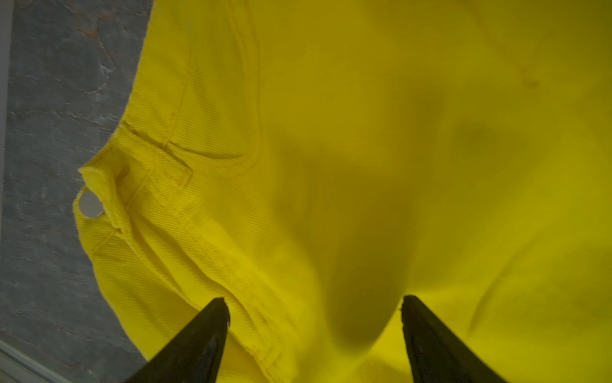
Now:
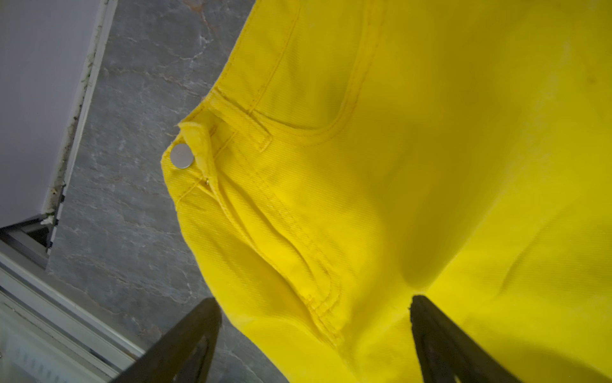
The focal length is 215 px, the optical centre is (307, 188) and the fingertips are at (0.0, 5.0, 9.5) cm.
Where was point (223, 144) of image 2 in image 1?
[139, 184]
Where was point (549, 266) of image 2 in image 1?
[527, 298]
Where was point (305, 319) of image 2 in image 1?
[254, 373]
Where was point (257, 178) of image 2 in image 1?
[181, 218]
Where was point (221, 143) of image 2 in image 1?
[136, 184]
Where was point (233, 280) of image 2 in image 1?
[159, 340]
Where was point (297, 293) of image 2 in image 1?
[241, 343]
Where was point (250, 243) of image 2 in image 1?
[179, 293]
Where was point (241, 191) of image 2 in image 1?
[164, 235]
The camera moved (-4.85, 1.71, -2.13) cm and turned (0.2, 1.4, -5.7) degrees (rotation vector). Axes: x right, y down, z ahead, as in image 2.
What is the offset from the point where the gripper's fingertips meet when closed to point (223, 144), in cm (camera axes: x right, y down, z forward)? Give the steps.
Match in image 1: (139, 184)
Lens distortion: small
Without the rotation = (139, 184) rotated by (-0.2, -1.4, 5.7) degrees = (132, 167)
Disparity in x = 132 - 223 = -91 px
Pixels from centre = 132 - 307 = -175 px
Depth = (focal length · move right - pixels from centre · move ahead) / disparity = (215 · (-4.85) - (-175) · (-2.13)) / (-91) = (-1042.75 - 372.75) / (-91) = -1415.5 / (-91) = 15.6 cm
Right of the camera ≈ -6.1 cm
Down from the camera ≈ -3.0 cm
Offset = (right, down, depth) - fingertips = (-6.1, -3.0, 15.6) - (0.0, 5.0, 9.5) = (-6.1, -8.0, 6.1) cm
Would closing now pinch that exact spot? no
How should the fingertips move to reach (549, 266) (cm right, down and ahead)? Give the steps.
Match in image 1: (527, 298)
Lens distortion: small
Without the rotation = (527, 298) rotated by (-0.2, -1.4, 5.7) degrees = (505, 317)
Disparity in y = 317 - 266 = 51 px
Pixels from centre = 317 - 188 = 129 px
Depth = (focal length · move down - pixels from centre · move ahead) / disparity = (215 · 1.71 - 129 · (-2.13)) / 51 = (367.65 - (-274.77)) / 51 = 642.42 / 51 = 12.6 cm
Right of the camera ≈ 14.2 cm
Down from the camera ≈ 4.3 cm
Offset = (right, down, depth) - fingertips = (14.2, 4.3, 12.6) - (0.0, 5.0, 9.5) = (14.2, -0.7, 3.1) cm
Would closing now pinch that exact spot? no
